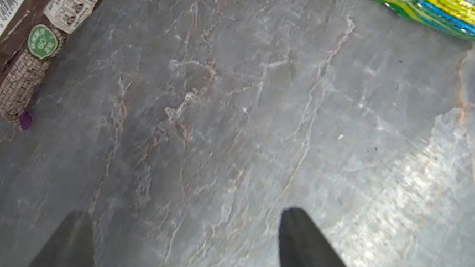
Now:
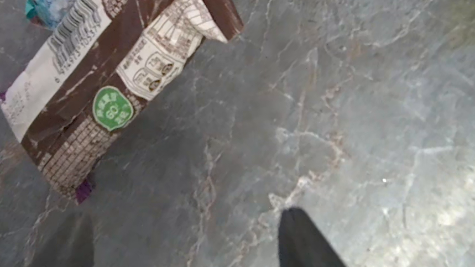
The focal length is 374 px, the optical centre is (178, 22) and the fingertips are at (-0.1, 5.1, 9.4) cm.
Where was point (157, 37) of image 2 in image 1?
out of view
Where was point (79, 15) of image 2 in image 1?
out of view
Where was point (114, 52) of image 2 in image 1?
out of view
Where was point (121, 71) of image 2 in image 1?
[47, 12]
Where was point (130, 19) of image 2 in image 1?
out of view
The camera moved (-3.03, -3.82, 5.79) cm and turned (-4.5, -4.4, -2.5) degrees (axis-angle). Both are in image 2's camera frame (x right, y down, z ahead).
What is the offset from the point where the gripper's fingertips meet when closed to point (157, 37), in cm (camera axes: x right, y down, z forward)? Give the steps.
Same point in image 1: out of view, so can't triangulate
Depth ≈ 12.6 cm
Right of the camera = (x − centre x) × depth / focal length = (157 − 178) × 12.6 / 374 = -0.7 cm
Down from the camera = (y − centre y) × depth / focal length = (37 − 22) × 12.6 / 374 = 0.5 cm
Offset = (right, down, depth) − fingertips = (-0.7, 0.5, 12.6) − (-0.1, 5.1, 9.4) = (-0.6, -4.6, 3.2) cm
If I closed now, would that point be between the fingertips? no
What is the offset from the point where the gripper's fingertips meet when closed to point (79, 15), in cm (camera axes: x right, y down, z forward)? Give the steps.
Same point in image 1: out of view, so can't triangulate
Depth ≈ 14.2 cm
Right of the camera = (x − centre x) × depth / focal length = (79 − 178) × 14.2 / 374 = -3.8 cm
Down from the camera = (y − centre y) × depth / focal length = (15 − 22) × 14.2 / 374 = -0.3 cm
Offset = (right, down, depth) − fingertips = (-3.8, -0.3, 14.2) − (-0.1, 5.1, 9.4) = (-3.7, -5.4, 4.8) cm
If I closed now, would that point be between the fingertips? no
